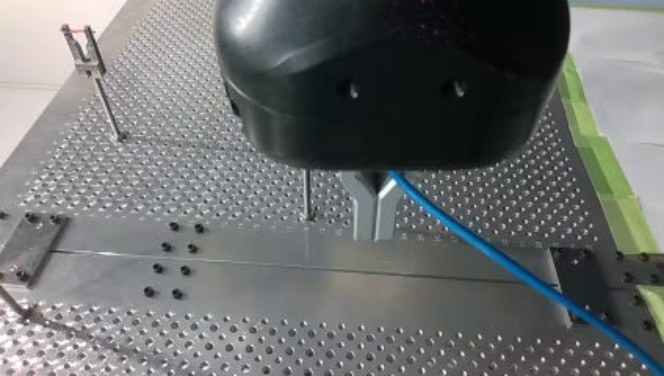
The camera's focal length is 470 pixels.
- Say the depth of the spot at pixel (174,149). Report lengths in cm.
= 67
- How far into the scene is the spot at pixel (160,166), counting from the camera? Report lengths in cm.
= 64
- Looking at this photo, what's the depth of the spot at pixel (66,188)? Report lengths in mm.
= 610
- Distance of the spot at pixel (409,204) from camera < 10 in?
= No
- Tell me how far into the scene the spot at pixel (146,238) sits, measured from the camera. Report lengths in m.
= 0.56
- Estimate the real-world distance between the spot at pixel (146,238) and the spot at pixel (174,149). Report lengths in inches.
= 6
